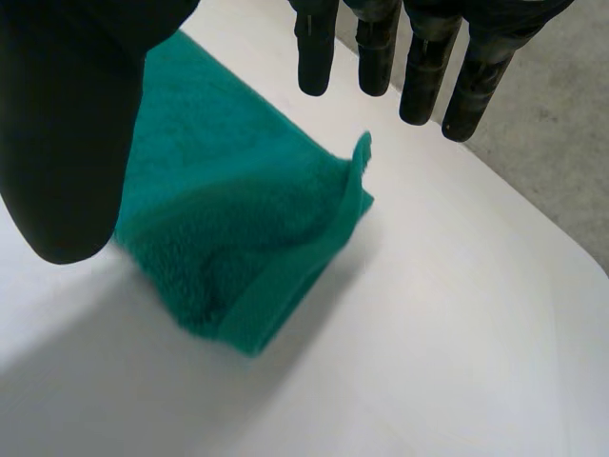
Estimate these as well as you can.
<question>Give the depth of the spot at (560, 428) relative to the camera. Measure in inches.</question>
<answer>9.8 in.</answer>
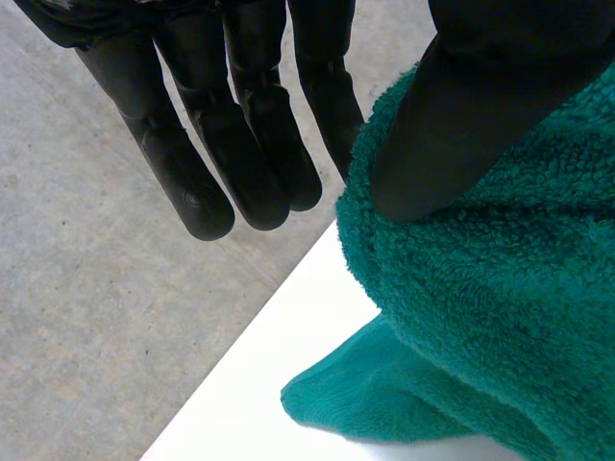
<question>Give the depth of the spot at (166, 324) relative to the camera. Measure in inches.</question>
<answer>23.4 in.</answer>
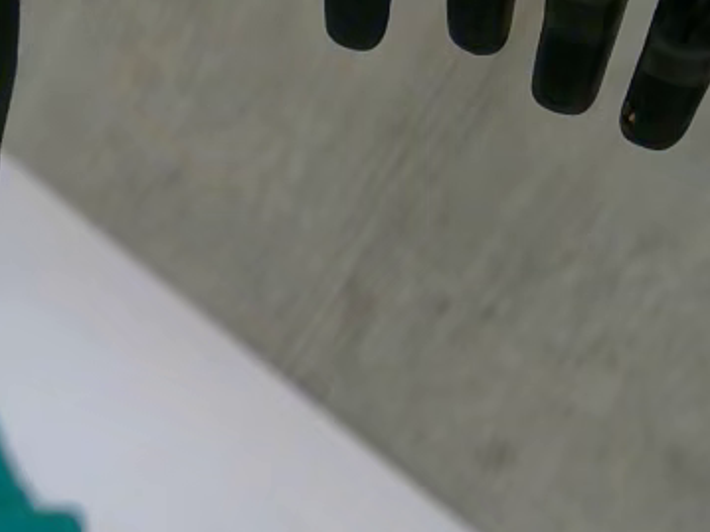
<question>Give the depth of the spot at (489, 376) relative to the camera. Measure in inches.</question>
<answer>26.6 in.</answer>
